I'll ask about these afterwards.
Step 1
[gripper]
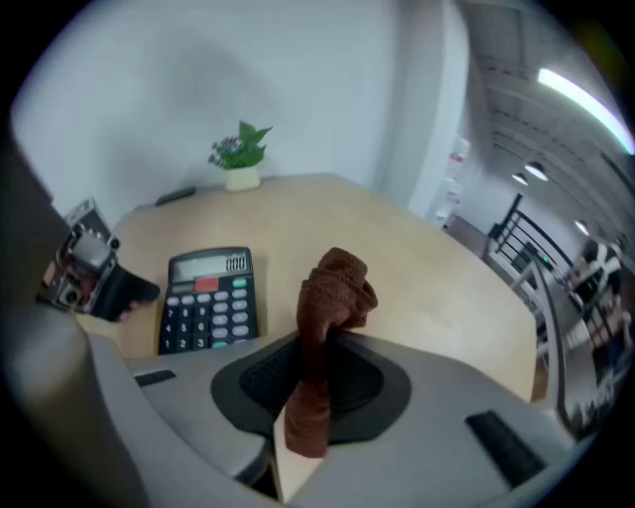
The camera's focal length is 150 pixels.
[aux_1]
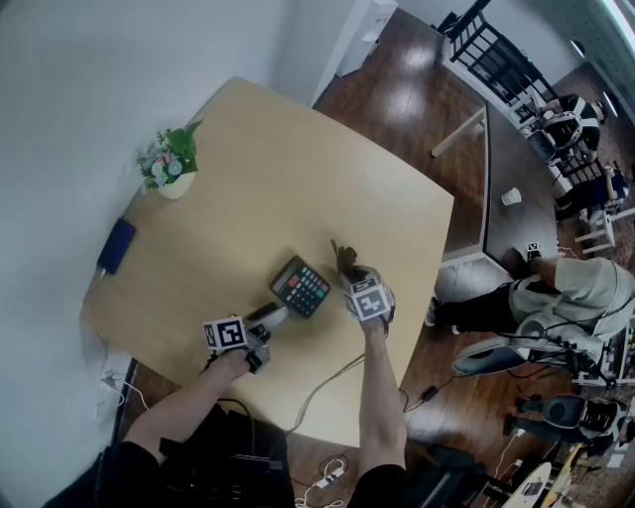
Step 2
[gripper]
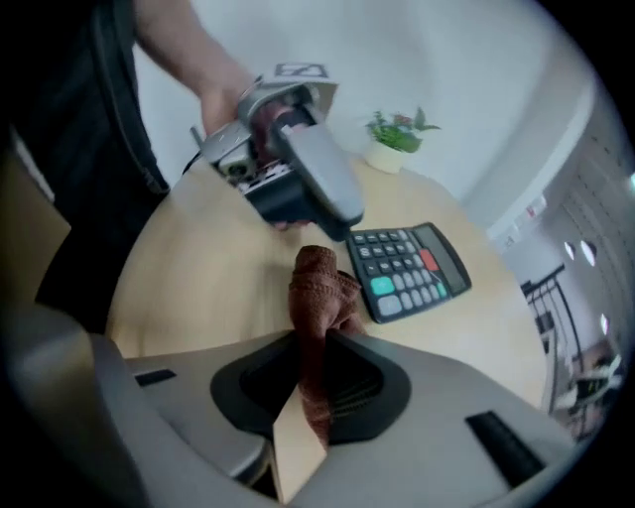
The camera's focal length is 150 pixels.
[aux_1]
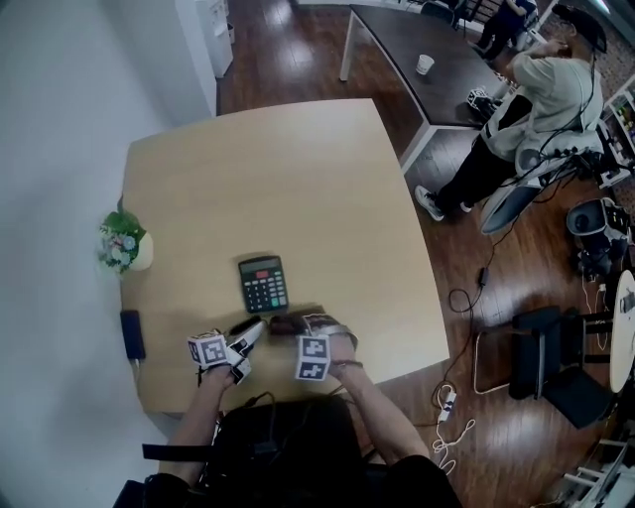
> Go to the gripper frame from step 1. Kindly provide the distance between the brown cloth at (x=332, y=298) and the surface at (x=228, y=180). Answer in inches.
20.6
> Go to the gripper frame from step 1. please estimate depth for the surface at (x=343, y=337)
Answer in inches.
2.7
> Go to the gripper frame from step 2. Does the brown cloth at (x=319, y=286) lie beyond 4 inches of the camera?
No
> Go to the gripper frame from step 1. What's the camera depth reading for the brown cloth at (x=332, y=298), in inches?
3.0
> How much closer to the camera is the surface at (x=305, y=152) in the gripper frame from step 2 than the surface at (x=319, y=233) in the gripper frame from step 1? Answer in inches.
9.1
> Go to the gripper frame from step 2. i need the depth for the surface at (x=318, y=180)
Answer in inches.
3.2
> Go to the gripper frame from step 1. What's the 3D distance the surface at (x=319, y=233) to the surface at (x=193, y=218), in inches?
13.7
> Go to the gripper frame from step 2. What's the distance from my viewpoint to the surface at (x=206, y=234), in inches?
5.9
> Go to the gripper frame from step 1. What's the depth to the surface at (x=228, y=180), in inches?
16.6
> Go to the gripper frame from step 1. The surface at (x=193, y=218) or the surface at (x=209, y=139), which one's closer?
surface at (x=193, y=218)
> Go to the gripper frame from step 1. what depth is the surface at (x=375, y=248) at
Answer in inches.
11.2
